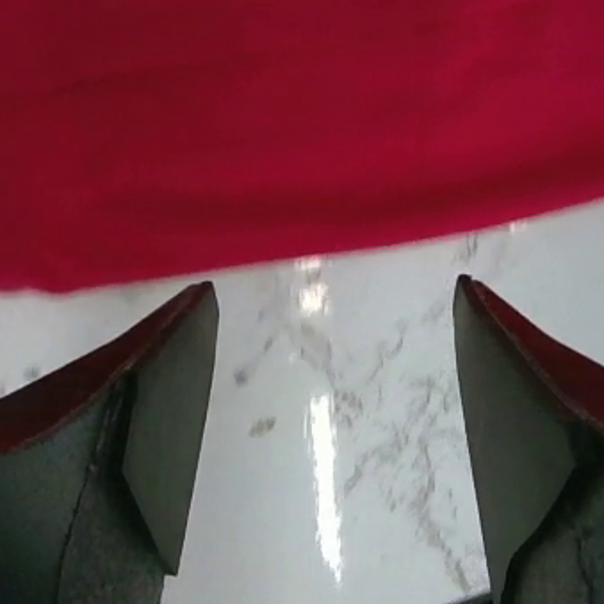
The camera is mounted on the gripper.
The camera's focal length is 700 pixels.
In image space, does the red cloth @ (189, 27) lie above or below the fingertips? above
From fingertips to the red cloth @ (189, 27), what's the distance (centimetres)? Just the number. 9.6
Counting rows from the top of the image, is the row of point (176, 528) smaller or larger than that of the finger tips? larger
